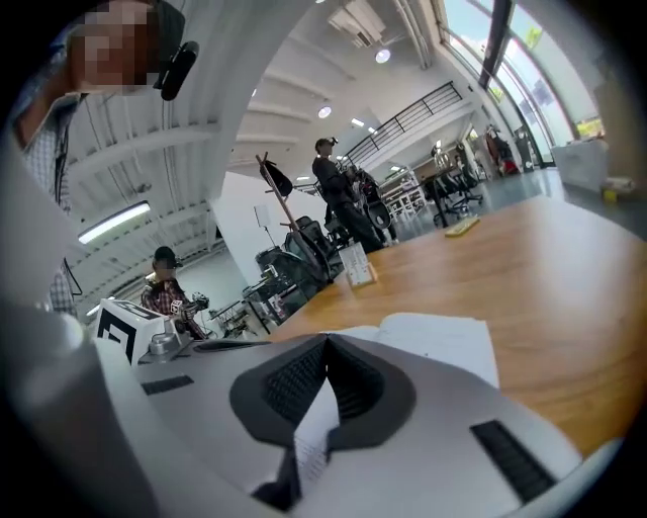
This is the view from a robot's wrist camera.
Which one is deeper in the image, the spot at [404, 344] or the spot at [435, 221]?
the spot at [435, 221]
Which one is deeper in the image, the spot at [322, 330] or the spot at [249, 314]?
the spot at [249, 314]
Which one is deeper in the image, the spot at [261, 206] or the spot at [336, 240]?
the spot at [336, 240]
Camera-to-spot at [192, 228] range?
3.18 m
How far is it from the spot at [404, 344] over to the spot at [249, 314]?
5.12 m
